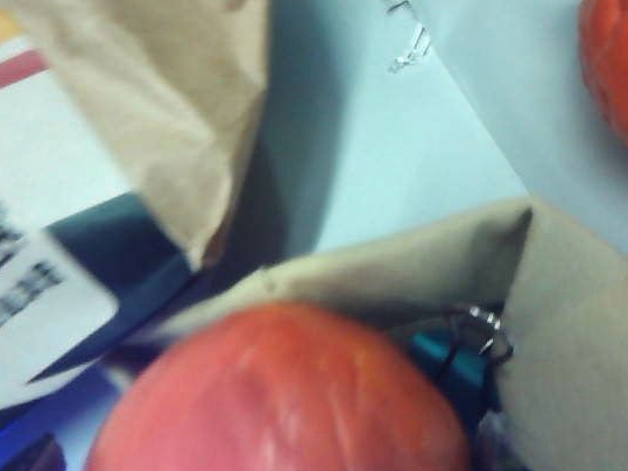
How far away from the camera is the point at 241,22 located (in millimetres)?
156

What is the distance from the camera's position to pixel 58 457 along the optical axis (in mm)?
87

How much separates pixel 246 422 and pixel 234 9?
122mm

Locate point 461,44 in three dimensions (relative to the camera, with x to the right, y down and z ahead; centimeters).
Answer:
(5.4, -6.9, 19.3)

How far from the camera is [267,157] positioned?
211 mm

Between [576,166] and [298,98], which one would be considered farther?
[298,98]

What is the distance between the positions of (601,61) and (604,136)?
0.040 meters

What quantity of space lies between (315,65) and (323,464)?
18.0 cm

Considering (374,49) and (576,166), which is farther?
(374,49)

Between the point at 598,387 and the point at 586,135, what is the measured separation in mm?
75

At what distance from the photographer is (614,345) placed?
125 mm

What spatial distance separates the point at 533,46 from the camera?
7.06 inches

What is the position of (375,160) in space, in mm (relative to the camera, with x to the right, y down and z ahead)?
(22, -27, 188)

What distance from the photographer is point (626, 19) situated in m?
0.111

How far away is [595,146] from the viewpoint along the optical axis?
155 mm

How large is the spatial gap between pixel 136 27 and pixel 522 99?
119mm

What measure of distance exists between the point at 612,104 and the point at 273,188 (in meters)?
0.117

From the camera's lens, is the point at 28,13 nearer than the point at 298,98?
Yes

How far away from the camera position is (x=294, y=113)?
0.216 metres

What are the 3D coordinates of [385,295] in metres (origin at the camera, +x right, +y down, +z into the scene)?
(0.019, 0.016, 0.141)

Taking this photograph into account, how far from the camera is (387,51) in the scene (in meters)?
0.208
